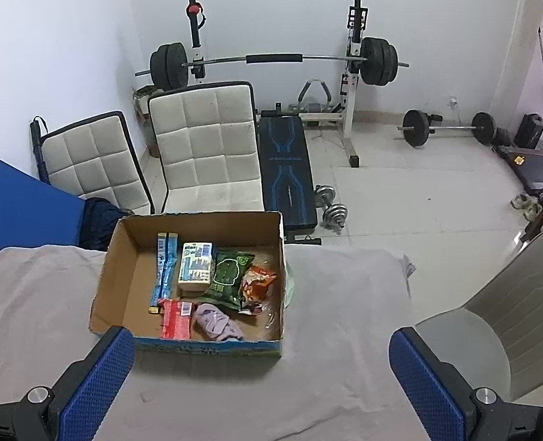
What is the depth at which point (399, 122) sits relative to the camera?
2.333 metres

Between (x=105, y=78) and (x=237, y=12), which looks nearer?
(x=105, y=78)

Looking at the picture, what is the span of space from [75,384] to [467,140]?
2973mm

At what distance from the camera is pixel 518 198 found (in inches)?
67.67

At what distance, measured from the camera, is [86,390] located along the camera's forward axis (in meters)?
0.067

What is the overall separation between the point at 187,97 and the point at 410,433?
3.816 ft

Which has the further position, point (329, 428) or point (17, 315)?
point (17, 315)

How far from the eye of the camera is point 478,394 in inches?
2.50

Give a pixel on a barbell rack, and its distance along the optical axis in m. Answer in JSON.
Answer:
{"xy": [273, 59], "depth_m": 1.651}

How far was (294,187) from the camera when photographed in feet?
5.397

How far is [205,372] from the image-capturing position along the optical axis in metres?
0.491

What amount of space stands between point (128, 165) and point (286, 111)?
1371mm

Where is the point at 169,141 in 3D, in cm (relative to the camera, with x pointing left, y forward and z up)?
(38.7, 111.6, 30.8)

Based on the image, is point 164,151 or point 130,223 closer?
point 130,223

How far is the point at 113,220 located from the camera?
3.490ft

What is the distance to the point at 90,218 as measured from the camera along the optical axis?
1.033 meters

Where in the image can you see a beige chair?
[533, 316]

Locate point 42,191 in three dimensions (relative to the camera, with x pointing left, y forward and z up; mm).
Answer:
(800, 865, 116)

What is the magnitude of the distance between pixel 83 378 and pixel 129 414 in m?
0.504
